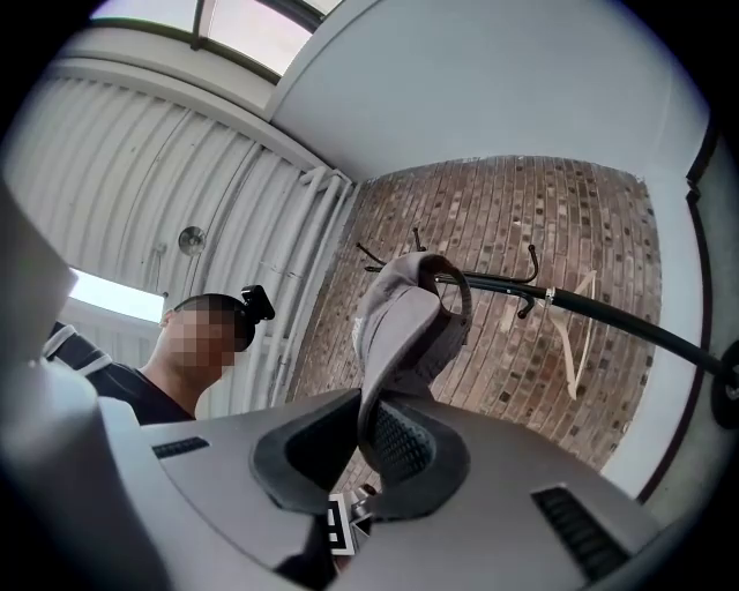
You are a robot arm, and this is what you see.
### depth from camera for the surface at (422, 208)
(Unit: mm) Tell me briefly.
The surface at (422, 208) appears at a camera distance of 1099 mm.

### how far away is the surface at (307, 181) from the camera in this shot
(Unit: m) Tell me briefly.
The distance from the camera to the surface at (307, 181) is 1.520 m.

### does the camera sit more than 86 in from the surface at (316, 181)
No

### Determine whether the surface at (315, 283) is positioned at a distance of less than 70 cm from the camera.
No

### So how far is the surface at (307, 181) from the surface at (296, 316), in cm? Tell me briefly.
The surface at (307, 181) and the surface at (296, 316) sit about 136.3 cm from each other.

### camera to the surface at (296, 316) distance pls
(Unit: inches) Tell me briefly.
The surface at (296, 316) lies at roughly 61.6 in from the camera.

